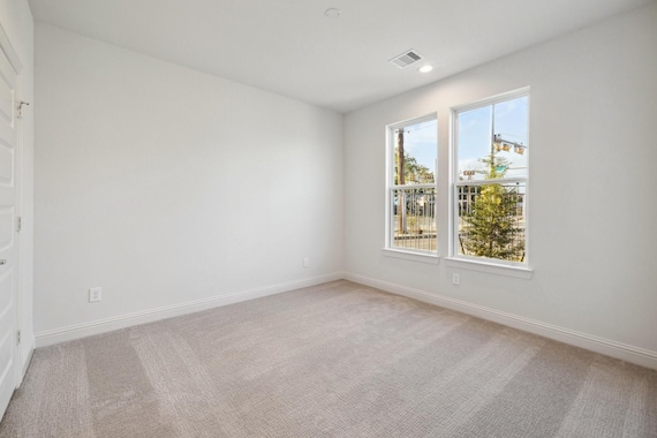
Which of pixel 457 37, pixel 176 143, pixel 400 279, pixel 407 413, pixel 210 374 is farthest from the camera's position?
pixel 400 279

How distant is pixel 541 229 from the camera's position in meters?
2.86

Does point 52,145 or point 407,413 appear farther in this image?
point 52,145

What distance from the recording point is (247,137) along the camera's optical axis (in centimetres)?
379

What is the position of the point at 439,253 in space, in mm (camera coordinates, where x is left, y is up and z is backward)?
(-1307, -397, -3670)

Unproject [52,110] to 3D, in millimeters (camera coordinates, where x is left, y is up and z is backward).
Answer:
(2313, 913, -2518)

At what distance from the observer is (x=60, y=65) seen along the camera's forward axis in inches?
100

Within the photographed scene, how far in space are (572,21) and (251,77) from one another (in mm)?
3046

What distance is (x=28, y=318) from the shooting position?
2285 mm

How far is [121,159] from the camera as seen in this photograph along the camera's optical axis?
2883 millimetres

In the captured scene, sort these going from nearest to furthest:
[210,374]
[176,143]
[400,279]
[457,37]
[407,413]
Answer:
[407,413] < [210,374] < [457,37] < [176,143] < [400,279]

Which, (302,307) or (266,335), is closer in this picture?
(266,335)

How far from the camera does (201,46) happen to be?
2.84 metres

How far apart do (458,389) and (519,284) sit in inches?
57.0

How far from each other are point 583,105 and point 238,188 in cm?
346

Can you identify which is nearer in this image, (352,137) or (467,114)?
(467,114)

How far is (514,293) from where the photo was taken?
119 inches

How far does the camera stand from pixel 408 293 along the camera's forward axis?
3.98 meters

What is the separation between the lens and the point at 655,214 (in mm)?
2290

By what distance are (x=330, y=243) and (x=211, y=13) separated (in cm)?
328

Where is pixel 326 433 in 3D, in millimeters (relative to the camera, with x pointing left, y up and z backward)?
(10, -1126, -1647)

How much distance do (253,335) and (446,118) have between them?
3098 millimetres

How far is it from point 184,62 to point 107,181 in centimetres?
144
